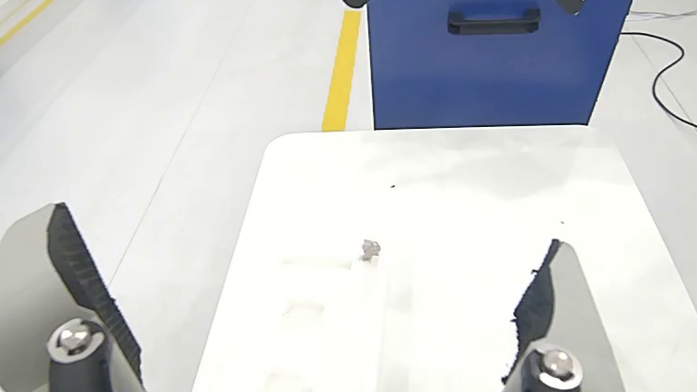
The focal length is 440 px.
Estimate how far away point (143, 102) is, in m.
2.16
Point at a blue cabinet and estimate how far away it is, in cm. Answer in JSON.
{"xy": [493, 51], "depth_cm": 74.1}
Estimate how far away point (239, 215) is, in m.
1.55
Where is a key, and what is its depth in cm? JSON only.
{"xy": [370, 250], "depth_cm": 59.0}
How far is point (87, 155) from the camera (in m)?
1.92
